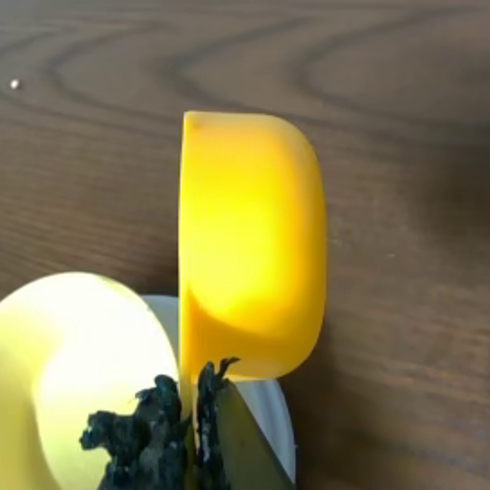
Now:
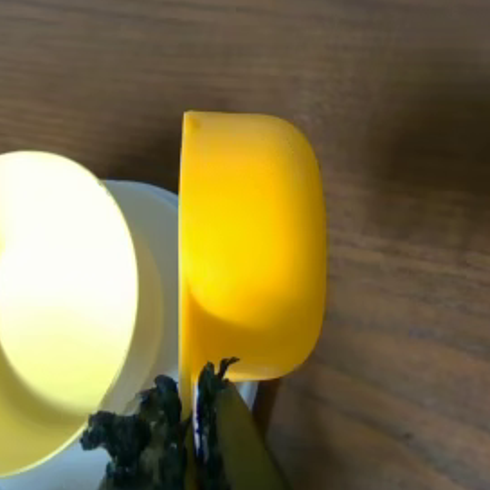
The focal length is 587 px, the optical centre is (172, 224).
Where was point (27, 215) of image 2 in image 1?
[76, 328]
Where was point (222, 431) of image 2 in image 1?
on the gripper
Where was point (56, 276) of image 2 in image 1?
[100, 388]
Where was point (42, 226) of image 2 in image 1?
[89, 339]
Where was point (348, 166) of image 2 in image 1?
[377, 291]
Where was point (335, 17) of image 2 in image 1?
[364, 149]
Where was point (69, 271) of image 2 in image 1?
[112, 383]
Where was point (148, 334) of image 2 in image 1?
hidden
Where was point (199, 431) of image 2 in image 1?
on the gripper
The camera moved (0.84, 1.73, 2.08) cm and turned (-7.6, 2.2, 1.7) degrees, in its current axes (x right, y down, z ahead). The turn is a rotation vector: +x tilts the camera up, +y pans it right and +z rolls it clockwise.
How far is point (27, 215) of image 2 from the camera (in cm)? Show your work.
Same point in image 1: (76, 328)
Lens distortion: small
Corrected for the turn = (76, 328) rotated by (7.6, -2.2, -1.7) degrees = (56, 253)
Parallax in y = 253 - 215 = 38 px
Pixels from centre = 253 - 224 = 29 px
Depth = (focal length * move down - pixels from centre * move ahead) / parallax = (587 * 1.73 - 29 * 2.08) / 38 = (1015.51 - 60.32) / 38 = 955.19 / 38 = 25.1 cm
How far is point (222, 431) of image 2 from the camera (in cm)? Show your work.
Same point in image 1: it moves with the camera, so can't triangulate
Estimated depth ~ 7.8 cm
